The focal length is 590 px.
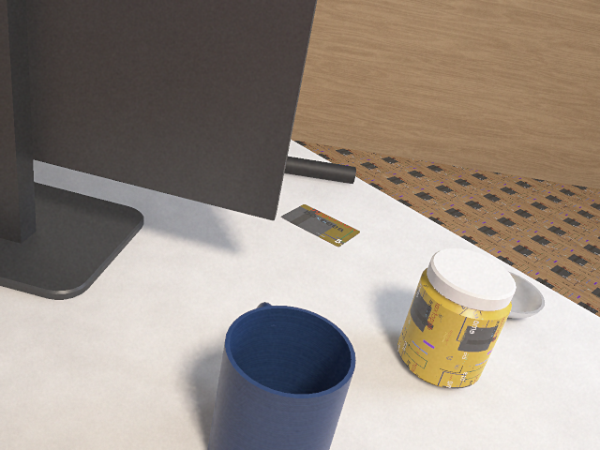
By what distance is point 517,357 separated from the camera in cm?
56.5

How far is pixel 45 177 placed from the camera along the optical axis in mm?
693

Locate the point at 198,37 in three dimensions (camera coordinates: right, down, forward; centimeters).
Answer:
(-8.0, -14.8, 46.3)

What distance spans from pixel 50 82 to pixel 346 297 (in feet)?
1.119

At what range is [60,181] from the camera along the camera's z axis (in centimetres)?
69.2

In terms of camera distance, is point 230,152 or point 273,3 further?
point 230,152

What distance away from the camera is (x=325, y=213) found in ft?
2.450

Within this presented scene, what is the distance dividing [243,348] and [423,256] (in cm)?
35.1

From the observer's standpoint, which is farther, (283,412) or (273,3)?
(273,3)

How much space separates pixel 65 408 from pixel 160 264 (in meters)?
0.194

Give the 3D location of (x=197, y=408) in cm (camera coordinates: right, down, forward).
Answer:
(-7.7, 13.8, 44.1)

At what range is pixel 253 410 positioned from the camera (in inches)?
13.60

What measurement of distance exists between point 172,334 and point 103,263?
0.108m

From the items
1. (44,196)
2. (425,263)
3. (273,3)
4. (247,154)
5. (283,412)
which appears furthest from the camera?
(425,263)

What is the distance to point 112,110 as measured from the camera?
505 mm

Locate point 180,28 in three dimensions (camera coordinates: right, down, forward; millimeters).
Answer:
(-94, -155, 462)

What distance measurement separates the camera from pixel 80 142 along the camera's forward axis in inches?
20.70

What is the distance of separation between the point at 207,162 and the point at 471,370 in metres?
0.288

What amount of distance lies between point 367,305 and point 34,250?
0.326 metres

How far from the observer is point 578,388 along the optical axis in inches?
21.36

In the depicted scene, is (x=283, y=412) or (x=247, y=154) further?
(x=247, y=154)

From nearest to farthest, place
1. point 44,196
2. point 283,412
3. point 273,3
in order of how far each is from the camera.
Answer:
point 283,412 < point 273,3 < point 44,196

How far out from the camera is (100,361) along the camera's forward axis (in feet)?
1.519
